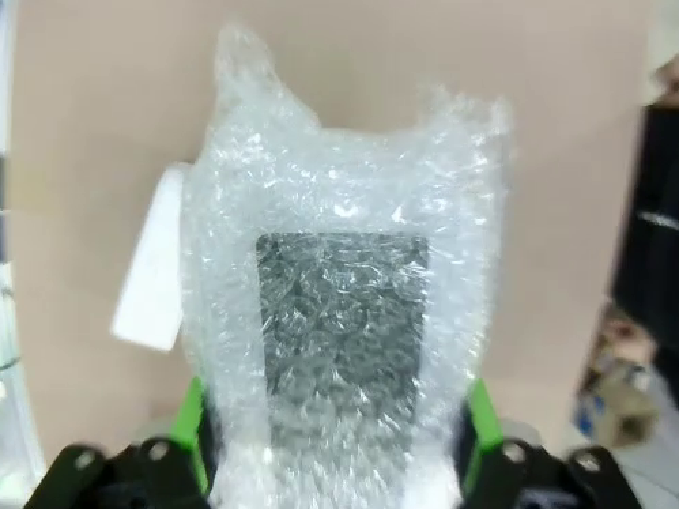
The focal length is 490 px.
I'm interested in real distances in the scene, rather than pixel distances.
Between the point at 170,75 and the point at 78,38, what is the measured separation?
0.087 meters

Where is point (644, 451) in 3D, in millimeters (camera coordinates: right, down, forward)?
(1225, 786, 1598)

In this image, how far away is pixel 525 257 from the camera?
0.453m

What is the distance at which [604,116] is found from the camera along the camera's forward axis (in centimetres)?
42.2

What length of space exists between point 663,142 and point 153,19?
23.73 inches

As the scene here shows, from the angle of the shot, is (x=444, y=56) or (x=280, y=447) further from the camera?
(x=444, y=56)

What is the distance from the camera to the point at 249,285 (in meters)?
0.107

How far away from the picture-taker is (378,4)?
36.2 centimetres

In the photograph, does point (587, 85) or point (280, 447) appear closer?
point (280, 447)

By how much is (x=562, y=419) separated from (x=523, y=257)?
230 mm

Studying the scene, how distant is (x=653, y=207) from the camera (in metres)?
0.518

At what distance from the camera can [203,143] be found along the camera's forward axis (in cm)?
37.5

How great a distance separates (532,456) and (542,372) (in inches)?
17.76

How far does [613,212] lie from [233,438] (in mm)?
464

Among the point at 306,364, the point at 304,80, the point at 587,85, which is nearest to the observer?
the point at 306,364

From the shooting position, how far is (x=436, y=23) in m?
0.373

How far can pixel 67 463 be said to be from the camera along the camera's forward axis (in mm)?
89

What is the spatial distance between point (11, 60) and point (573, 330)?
60.3cm

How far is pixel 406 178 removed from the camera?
0.101 m

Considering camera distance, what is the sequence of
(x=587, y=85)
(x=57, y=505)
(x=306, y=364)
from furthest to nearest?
(x=587, y=85)
(x=306, y=364)
(x=57, y=505)

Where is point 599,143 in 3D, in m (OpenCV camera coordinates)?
(0.256, -0.106, 0.429)

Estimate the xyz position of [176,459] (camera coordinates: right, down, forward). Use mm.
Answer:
(-34, 44, 95)

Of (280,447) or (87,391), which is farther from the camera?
(87,391)
